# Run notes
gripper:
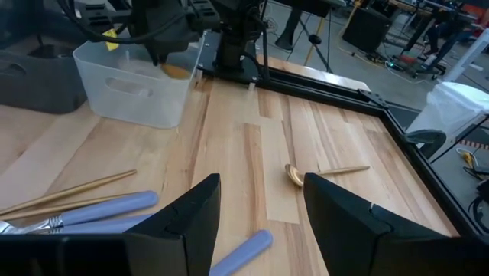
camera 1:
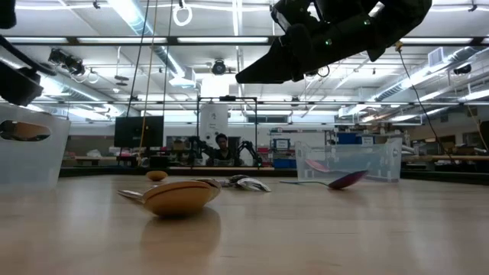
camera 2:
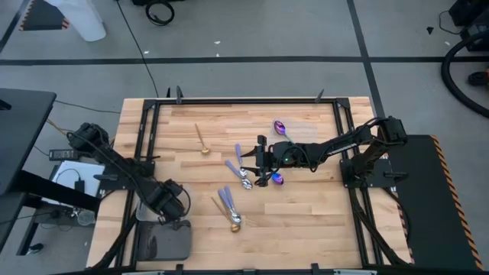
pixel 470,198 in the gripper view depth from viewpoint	189.0 centimetres
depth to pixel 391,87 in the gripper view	326.6 centimetres
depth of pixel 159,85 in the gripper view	30.0 centimetres
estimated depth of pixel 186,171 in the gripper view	30.7 centimetres
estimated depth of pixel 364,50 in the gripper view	402.1 centimetres
